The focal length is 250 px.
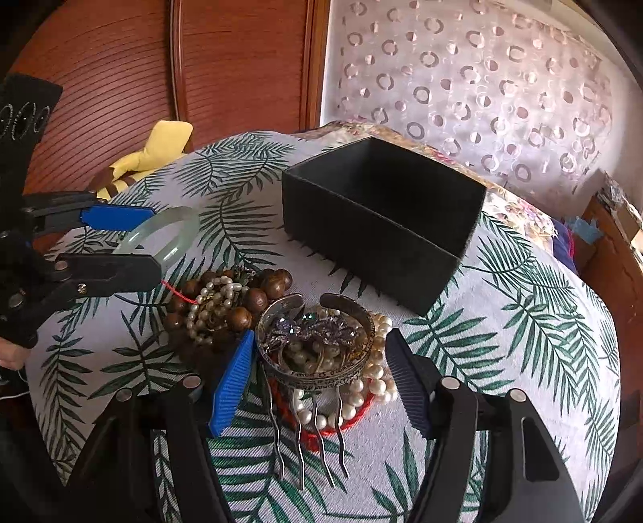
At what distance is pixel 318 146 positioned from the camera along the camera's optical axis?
0.337 metres

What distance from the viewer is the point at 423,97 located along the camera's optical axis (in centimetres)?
142.5

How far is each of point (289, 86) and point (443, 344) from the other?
49.84 inches

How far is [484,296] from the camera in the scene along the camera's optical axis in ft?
0.548

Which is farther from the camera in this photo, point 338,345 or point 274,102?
point 274,102

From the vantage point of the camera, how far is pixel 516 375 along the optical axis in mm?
122

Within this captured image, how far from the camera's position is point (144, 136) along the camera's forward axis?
1.913 feet

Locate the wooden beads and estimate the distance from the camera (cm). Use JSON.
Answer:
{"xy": [229, 302], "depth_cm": 13.0}

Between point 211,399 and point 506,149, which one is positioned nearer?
point 211,399

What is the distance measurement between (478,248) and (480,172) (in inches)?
74.49

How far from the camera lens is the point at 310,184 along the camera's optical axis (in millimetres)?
149

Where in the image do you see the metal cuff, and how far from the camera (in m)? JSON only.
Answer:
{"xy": [318, 346], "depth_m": 0.119}

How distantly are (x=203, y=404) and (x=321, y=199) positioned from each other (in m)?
0.128

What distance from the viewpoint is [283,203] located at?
0.180 m

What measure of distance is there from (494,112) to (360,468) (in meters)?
2.051

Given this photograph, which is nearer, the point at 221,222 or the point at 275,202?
the point at 221,222

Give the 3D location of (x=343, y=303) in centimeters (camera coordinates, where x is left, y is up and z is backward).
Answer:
(-1.3, -1.8, -13.6)

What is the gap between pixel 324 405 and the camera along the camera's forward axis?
0.376 ft

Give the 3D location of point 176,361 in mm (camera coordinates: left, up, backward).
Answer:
(87, -54, -123)
